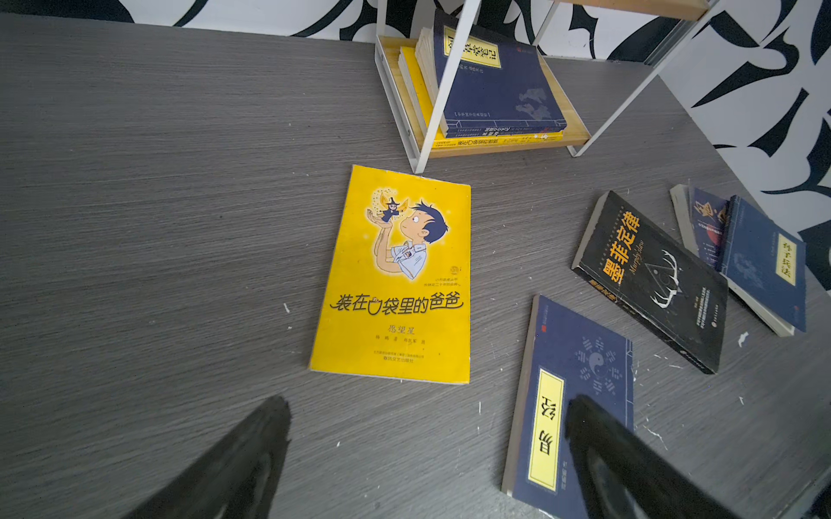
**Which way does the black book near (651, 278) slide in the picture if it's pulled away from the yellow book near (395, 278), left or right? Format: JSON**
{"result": "right"}

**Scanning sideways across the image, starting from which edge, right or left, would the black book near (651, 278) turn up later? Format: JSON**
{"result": "left"}

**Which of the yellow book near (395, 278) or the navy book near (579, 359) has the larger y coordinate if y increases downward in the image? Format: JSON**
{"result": "the navy book"}

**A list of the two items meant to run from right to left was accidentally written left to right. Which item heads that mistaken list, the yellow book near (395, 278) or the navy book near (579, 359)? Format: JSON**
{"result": "the yellow book"}

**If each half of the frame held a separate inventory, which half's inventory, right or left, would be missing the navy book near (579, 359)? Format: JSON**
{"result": "left"}

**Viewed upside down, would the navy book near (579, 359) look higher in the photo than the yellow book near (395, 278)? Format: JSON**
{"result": "yes"}

